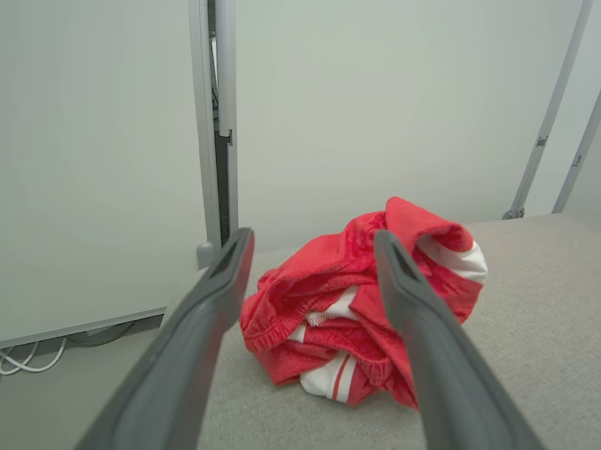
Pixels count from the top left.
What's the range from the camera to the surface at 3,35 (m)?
Looks like 0.440 m.
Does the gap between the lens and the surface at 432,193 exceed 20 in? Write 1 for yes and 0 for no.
1
